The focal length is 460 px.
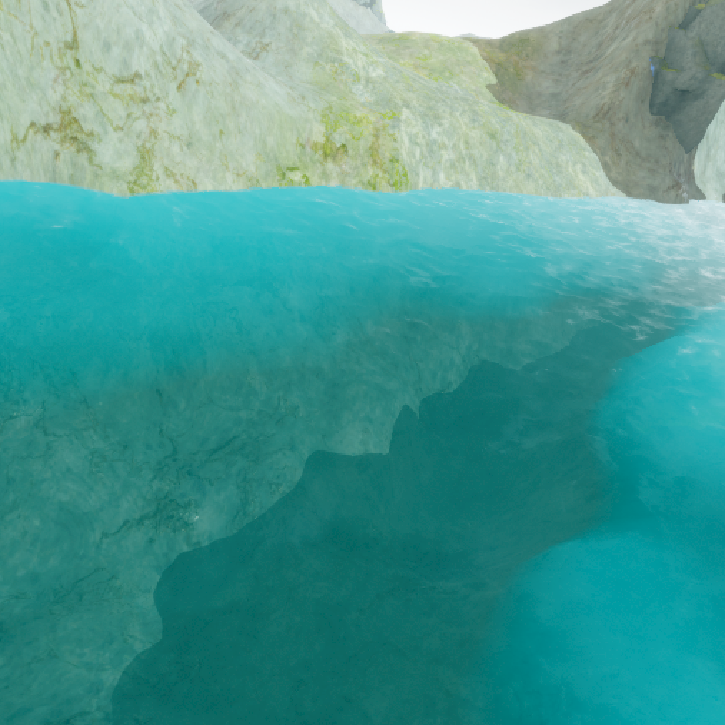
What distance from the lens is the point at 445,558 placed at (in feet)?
57.3

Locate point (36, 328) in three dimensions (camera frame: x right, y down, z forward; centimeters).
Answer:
(-998, -110, 1397)

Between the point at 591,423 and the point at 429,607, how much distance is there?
956 centimetres

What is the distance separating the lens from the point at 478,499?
20.1 metres

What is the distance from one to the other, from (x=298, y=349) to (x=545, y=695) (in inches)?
492

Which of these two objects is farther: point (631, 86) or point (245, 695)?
point (631, 86)

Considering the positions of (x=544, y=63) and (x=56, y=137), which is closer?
(x=56, y=137)

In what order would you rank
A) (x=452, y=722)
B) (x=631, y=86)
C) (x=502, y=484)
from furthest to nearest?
(x=631, y=86)
(x=502, y=484)
(x=452, y=722)

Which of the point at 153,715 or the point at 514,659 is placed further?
the point at 153,715

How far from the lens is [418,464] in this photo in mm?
19419

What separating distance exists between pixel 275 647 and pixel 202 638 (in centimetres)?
205

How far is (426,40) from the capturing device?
36.5 metres

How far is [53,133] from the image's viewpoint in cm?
1560

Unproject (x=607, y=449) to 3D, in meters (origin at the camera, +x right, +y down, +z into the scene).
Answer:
(8.64, 3.01, 16.43)

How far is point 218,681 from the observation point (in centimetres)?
1222

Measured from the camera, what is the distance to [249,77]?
63.5 feet

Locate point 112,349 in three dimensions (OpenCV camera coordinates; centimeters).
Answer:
(-800, -47, 1462)

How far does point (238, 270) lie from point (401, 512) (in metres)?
11.3

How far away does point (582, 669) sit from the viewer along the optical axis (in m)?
9.42

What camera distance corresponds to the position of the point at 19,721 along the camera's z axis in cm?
949

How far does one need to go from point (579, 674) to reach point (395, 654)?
446cm

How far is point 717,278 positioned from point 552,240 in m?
18.0

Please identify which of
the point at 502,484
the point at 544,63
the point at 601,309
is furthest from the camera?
the point at 544,63
